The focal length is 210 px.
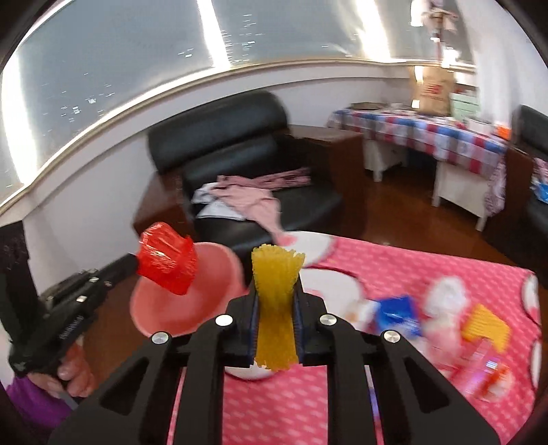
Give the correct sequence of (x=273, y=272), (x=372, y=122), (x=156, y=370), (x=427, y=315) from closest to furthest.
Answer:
(x=156, y=370) → (x=273, y=272) → (x=427, y=315) → (x=372, y=122)

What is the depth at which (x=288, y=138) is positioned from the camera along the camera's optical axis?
37.88 inches

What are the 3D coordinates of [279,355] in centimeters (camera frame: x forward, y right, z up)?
(10.4, 0.3, -7.4)

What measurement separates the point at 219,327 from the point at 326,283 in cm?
25.3

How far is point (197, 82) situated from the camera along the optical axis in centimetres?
93.0

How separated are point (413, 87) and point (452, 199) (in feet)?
2.81

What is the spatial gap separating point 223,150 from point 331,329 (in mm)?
1092

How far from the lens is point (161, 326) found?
34.3 centimetres

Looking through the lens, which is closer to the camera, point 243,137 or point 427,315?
point 427,315

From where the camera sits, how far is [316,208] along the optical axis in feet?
2.50

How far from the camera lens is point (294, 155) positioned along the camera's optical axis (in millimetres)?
990

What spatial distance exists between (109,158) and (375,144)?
5.836ft

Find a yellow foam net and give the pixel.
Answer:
(276, 308)

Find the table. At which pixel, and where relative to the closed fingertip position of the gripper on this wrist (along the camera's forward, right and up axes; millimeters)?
[394, 270], offset (152, 181, -33)

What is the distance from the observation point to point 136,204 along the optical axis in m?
1.16

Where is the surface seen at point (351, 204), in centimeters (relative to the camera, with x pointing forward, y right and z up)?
(86.7, 32.8, 9.1)

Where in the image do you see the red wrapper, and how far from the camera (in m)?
(168,260), 0.195 m

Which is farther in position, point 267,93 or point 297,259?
point 267,93

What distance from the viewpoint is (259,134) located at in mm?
1085

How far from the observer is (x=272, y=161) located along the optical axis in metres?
1.09
